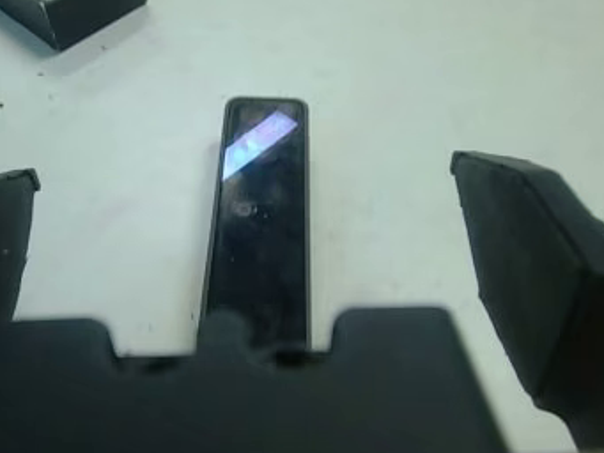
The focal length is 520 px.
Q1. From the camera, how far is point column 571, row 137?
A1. ~0.196 meters

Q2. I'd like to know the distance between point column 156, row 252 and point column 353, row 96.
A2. ~0.096 meters

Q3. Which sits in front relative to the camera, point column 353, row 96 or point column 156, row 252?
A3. Point column 156, row 252

